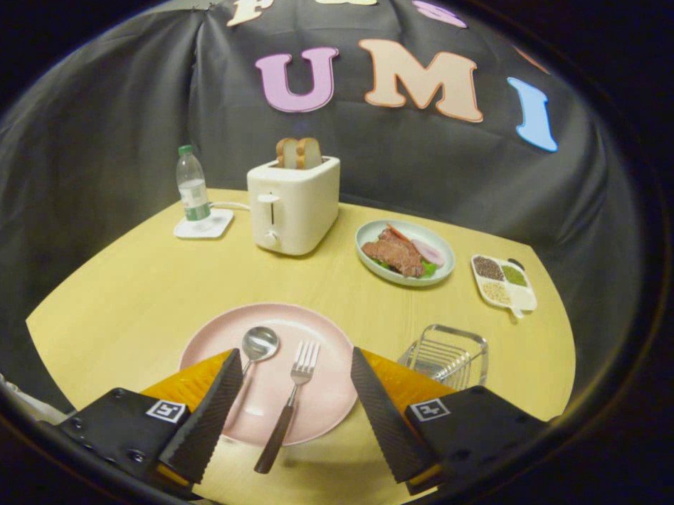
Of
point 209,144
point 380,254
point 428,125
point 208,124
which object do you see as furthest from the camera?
point 209,144

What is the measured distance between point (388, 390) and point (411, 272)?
283 mm

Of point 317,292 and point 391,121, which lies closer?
point 317,292

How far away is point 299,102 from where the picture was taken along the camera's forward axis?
0.558m

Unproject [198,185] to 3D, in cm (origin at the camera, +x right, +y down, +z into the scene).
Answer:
(-29.9, -17.5, 43.0)

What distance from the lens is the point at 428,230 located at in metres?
0.499

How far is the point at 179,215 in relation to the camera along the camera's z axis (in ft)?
1.870

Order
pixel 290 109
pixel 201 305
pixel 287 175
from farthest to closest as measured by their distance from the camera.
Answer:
pixel 290 109 > pixel 287 175 > pixel 201 305

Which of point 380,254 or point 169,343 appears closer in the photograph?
point 169,343

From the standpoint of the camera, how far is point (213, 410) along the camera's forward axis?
0.224ft

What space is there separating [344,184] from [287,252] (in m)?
0.386

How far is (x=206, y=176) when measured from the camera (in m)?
0.827

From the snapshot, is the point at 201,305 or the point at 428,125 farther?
the point at 428,125

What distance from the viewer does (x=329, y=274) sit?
1.315ft

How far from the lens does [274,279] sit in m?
0.376

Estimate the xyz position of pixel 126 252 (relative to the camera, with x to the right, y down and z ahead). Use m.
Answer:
(-0.510, -0.006, 0.398)

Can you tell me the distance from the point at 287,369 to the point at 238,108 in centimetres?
86.6

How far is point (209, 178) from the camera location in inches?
32.66

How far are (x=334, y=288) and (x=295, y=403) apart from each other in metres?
0.214

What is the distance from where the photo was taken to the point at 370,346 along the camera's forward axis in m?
0.283

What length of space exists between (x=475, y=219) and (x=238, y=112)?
2.859 feet

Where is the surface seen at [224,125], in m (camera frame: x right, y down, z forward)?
(-0.385, -0.543, 0.657)

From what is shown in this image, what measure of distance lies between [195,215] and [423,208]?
62.5 cm
